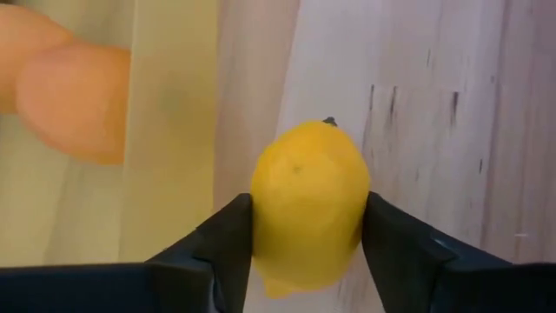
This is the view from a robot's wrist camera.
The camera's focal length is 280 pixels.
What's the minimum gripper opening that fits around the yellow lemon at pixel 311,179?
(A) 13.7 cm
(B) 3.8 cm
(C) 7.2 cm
B
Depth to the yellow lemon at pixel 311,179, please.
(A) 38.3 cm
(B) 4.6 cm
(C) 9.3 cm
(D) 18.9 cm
C
